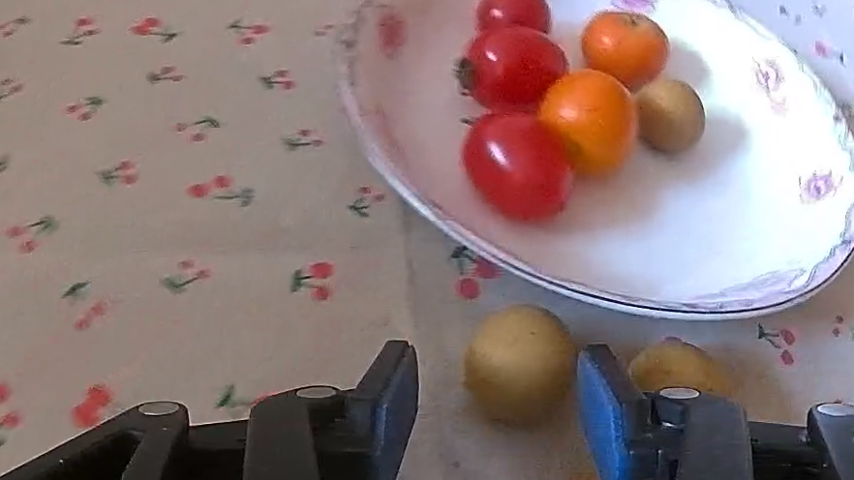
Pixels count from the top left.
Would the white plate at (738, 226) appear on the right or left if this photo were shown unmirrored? right
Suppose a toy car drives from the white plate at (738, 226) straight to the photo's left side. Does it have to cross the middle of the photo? yes
